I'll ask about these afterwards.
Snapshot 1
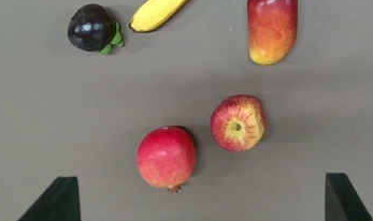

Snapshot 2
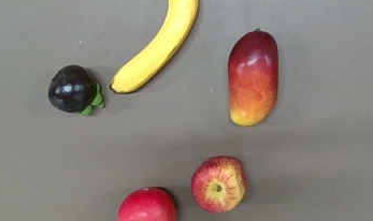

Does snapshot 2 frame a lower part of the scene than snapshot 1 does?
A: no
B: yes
A: no
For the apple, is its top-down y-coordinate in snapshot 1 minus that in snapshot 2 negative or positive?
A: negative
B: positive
A: negative
